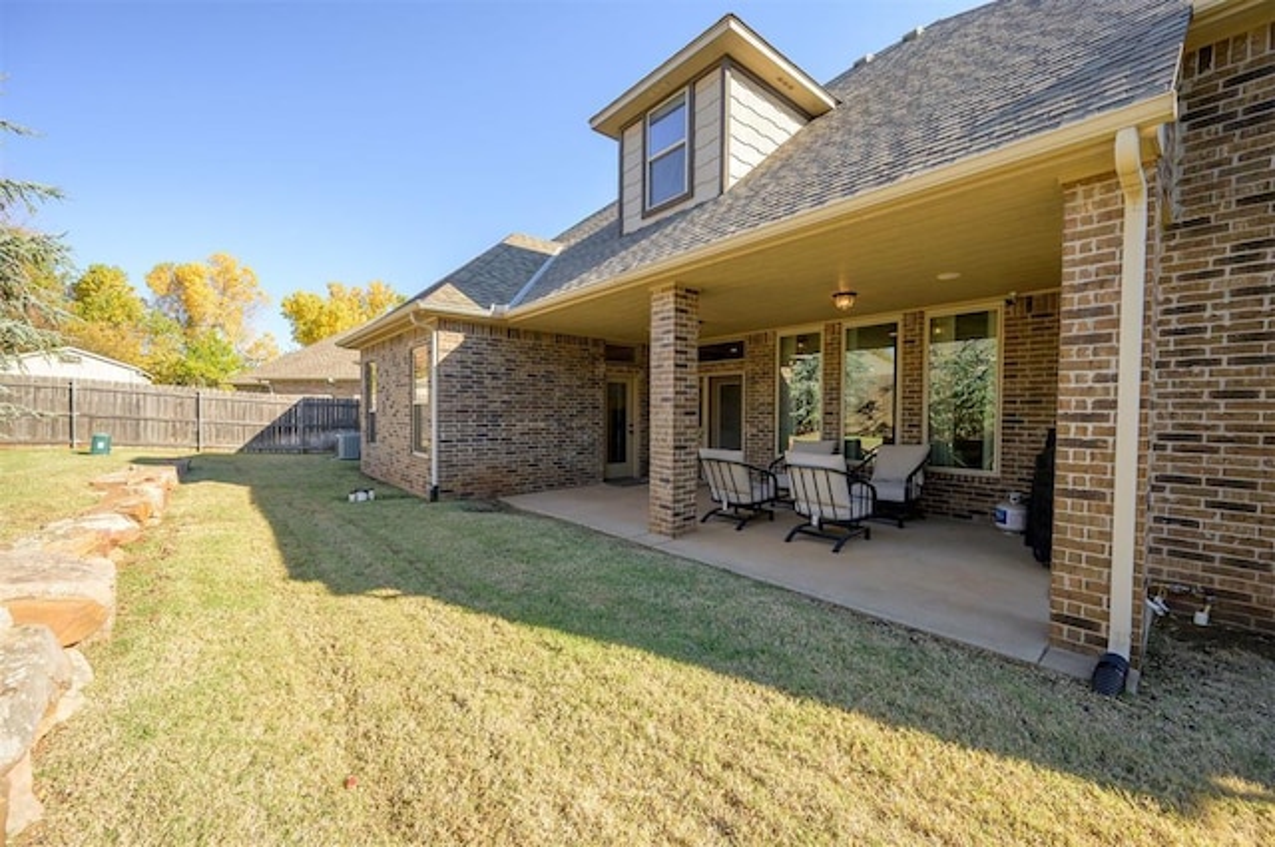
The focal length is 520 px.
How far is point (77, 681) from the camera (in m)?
2.678
